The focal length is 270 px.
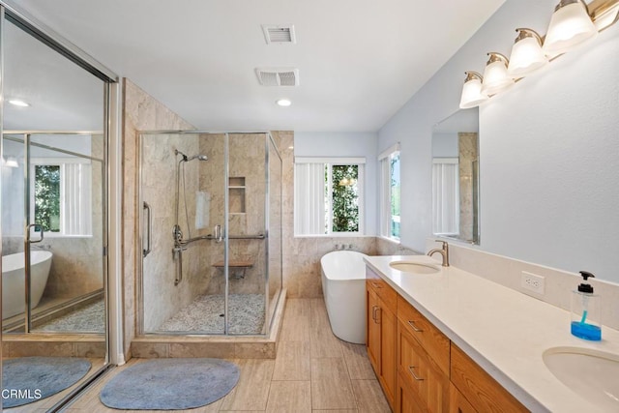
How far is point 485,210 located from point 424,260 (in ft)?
2.15

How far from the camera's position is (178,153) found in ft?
9.92

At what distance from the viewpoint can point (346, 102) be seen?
2.99m

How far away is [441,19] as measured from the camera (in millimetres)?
1659

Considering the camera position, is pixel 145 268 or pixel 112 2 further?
pixel 145 268

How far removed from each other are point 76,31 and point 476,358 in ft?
9.21

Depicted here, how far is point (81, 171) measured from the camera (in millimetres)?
2049

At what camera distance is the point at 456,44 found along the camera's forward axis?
192 cm

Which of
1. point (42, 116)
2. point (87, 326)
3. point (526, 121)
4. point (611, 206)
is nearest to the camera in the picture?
point (611, 206)

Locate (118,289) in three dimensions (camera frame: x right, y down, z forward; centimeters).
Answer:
(-166, 72, 235)

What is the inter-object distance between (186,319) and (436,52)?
11.4 ft

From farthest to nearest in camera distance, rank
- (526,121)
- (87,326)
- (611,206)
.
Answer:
(87,326)
(526,121)
(611,206)

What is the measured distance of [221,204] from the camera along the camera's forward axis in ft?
9.51

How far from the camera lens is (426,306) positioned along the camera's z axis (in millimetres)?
1229

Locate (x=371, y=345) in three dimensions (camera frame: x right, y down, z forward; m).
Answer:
(0.52, 1.16, 2.24)

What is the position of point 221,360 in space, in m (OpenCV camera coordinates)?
(-0.80, 1.39, 2.44)

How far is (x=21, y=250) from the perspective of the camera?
1.61 metres

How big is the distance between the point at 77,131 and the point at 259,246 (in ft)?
6.55

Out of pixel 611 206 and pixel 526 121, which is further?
pixel 526 121

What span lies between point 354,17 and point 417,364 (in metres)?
1.97

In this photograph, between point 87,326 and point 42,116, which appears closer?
point 42,116

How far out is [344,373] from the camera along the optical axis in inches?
88.2

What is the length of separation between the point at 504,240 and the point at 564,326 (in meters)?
0.63
